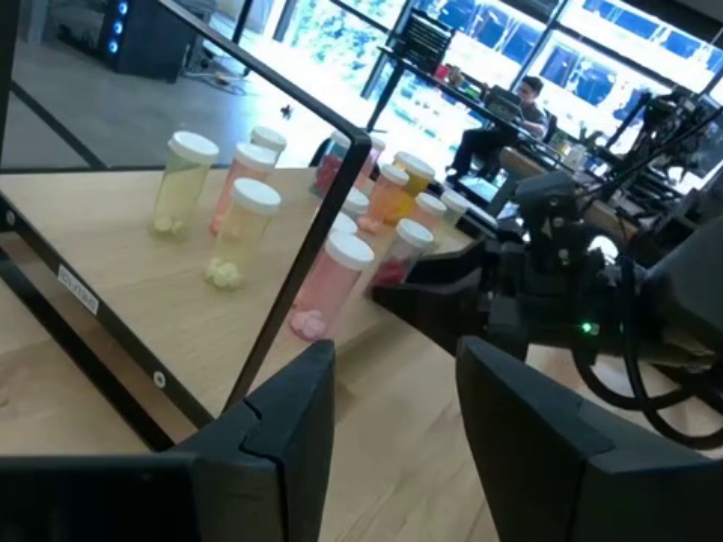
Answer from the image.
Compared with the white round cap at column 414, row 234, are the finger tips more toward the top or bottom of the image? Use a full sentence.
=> The finger tips are nearer the bottom of the image than the white round cap at column 414, row 234.
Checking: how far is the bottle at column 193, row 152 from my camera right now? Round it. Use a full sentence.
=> The depth of the bottle at column 193, row 152 is 11 inches.
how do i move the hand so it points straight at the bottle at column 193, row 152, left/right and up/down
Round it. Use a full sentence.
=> Before approaching the bottle at column 193, row 152, the arm must first move 4 inches left and 1 inch up.
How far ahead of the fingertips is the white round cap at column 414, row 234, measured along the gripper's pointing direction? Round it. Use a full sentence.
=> The along-axis distance from the fingertips to the white round cap at column 414, row 234 works out to 9 inches.
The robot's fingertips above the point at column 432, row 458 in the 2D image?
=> Yes.
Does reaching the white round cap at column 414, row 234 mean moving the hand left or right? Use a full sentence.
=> In the photo, the white round cap at column 414, row 234 is found to the right of the gripper.
